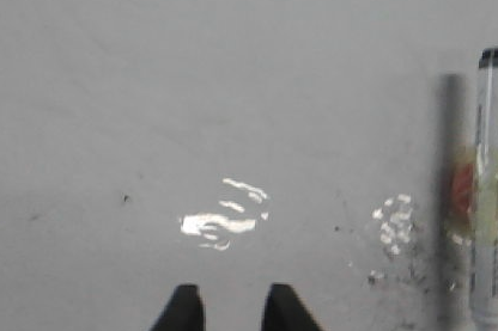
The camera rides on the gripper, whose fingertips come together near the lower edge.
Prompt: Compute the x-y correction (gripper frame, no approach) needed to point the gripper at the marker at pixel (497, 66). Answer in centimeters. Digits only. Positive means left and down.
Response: -10.9, -2.2

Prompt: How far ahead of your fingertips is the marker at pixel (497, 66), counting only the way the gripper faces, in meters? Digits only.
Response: 0.143

